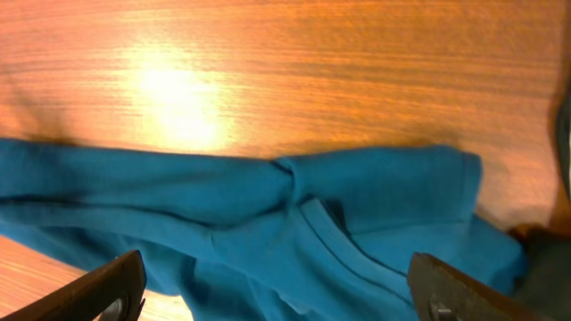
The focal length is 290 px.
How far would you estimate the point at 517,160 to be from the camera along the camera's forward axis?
0.771 ft

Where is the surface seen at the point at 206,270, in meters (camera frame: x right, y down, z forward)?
(-0.082, 0.119, 0.309)

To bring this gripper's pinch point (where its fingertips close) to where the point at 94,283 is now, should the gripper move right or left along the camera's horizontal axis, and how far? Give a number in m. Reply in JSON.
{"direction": "left", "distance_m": 0.045}

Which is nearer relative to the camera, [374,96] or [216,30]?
[374,96]

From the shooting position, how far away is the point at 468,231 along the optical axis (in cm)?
21.5

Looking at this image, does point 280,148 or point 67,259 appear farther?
point 67,259

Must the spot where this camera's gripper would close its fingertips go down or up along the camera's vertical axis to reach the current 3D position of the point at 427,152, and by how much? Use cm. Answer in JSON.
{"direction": "up", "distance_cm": 4.0}

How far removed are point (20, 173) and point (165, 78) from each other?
0.254 metres

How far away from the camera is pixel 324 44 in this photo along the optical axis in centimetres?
26.9

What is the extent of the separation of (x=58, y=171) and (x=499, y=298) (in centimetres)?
45.5

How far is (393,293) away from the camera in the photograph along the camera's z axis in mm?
241

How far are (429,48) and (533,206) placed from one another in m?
0.156

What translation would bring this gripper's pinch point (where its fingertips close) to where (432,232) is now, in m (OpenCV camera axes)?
(0.112, 0.019, 0.121)

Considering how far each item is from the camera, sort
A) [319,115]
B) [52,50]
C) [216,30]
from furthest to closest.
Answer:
[52,50]
[216,30]
[319,115]

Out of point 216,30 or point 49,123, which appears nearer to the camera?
point 216,30

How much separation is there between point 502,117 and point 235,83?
24.2 centimetres

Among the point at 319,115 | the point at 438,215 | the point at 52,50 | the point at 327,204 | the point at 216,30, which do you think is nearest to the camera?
the point at 438,215

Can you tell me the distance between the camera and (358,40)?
260mm

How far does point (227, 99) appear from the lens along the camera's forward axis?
30.2 centimetres

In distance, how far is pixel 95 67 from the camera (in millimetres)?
347

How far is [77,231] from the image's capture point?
379mm

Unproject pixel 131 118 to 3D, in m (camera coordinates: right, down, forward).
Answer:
(-0.178, -0.049, 0.339)

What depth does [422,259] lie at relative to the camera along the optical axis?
89 millimetres

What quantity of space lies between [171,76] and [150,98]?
0.038 metres

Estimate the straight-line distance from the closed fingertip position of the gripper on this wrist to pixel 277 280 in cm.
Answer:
17.2

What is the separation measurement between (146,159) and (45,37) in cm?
21.3

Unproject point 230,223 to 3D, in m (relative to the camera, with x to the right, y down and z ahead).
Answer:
(-0.051, 0.063, 0.286)
